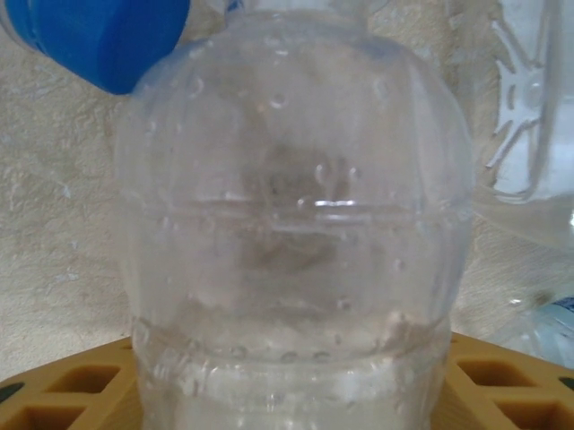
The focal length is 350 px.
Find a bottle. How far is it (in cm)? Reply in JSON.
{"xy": [293, 161], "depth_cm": 7.4}
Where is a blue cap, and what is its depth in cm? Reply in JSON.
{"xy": [108, 40], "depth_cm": 6.3}
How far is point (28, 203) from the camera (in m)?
0.10
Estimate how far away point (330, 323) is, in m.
0.06
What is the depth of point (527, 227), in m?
0.10
